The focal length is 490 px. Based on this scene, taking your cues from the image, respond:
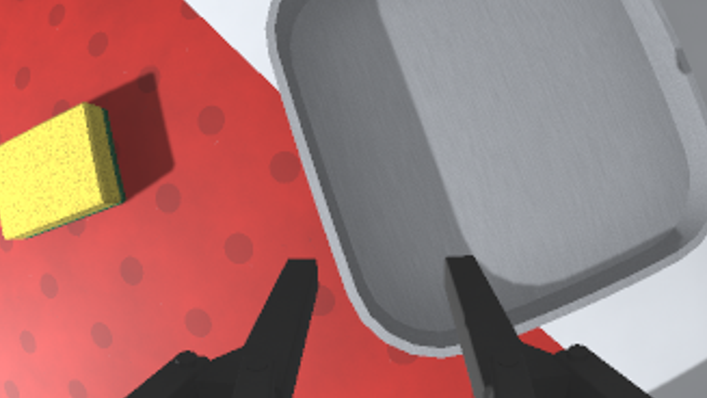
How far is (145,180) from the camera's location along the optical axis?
0.30 meters

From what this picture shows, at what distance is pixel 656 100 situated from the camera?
251 millimetres

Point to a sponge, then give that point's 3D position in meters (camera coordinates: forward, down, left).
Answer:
(57, 174), at (0.280, -0.010, 0.193)

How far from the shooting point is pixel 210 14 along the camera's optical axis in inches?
11.55

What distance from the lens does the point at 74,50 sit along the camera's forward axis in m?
0.31

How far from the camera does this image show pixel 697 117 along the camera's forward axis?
0.730 ft

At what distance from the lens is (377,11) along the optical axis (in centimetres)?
27.5

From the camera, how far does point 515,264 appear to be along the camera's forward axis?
263 mm

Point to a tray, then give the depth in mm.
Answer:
[491,113], 265 mm

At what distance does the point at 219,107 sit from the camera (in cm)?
29.2
